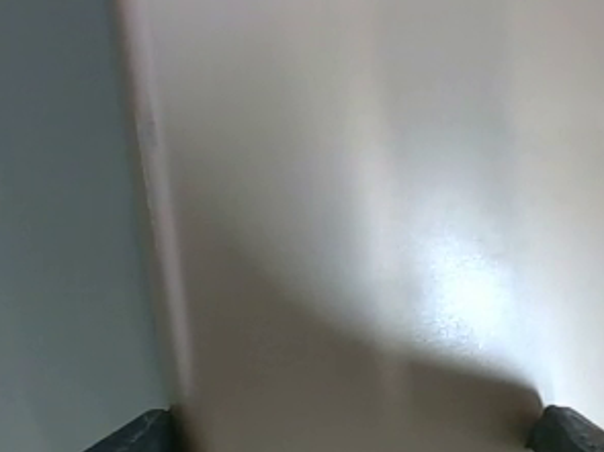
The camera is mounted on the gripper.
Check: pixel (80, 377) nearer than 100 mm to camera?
no

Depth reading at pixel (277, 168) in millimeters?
~124 mm

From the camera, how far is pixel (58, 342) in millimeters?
~185 mm

